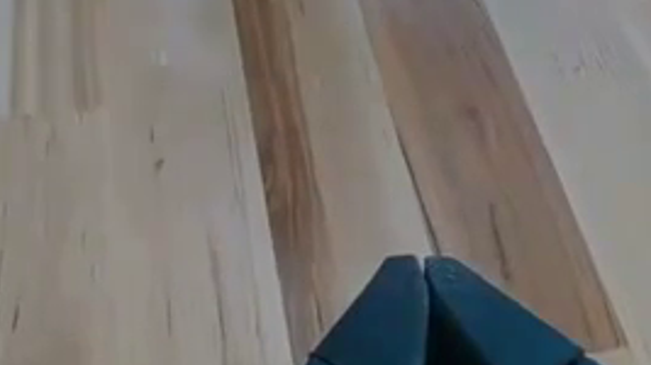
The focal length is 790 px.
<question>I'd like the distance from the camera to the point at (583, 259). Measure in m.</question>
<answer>Approximately 0.222 metres.</answer>
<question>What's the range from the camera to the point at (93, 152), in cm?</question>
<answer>It's roughly 25.2 centimetres from the lens.</answer>
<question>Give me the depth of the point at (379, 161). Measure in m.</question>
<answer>About 0.244 metres from the camera.</answer>
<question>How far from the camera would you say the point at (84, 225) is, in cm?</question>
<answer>Its depth is about 23.7 centimetres.</answer>
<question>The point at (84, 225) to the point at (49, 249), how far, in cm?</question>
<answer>Close to 1.2 centimetres.</answer>
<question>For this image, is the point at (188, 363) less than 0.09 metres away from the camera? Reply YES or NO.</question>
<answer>NO</answer>
